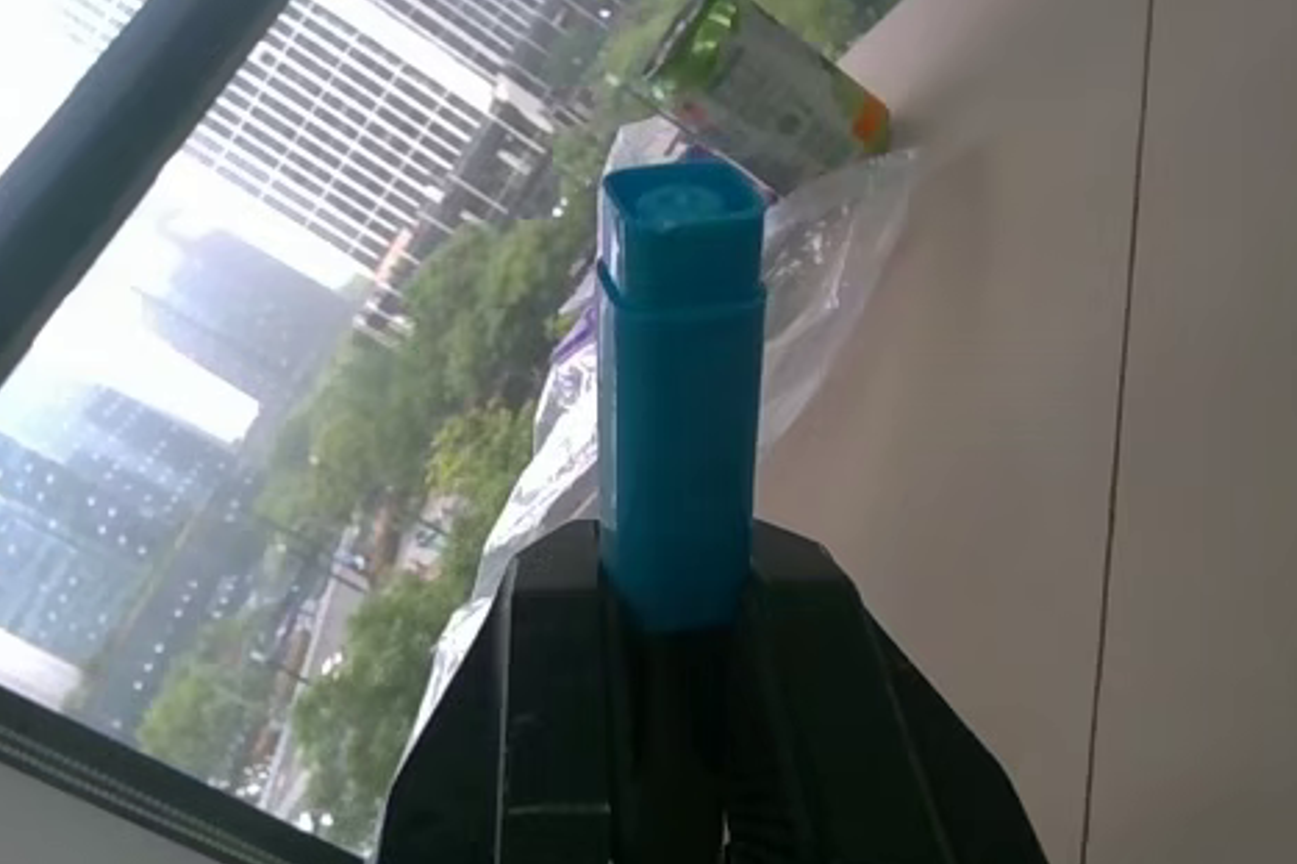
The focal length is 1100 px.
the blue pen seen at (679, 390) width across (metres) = 0.011
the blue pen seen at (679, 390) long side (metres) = 0.034
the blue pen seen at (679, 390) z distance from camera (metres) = 0.074
